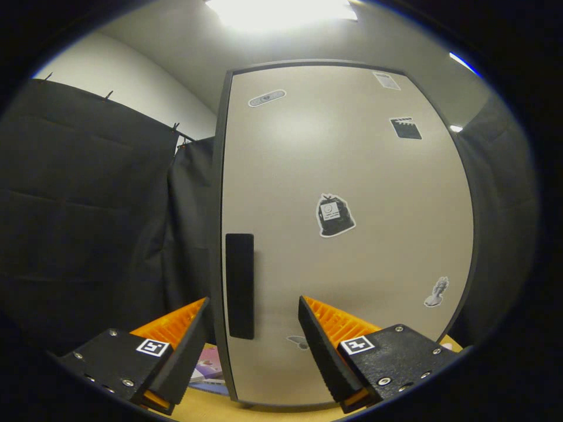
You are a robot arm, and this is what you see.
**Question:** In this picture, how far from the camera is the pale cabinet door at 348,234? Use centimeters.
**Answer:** Somewhere near 20 centimeters.

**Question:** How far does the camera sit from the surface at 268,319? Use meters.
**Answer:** Its depth is about 0.19 meters.

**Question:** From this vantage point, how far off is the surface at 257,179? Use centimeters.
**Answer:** It's 22 centimeters away.

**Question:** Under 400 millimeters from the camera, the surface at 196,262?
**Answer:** No

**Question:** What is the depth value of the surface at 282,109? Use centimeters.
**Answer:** It's roughly 24 centimeters from the lens.

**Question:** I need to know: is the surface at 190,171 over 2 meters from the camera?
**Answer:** No

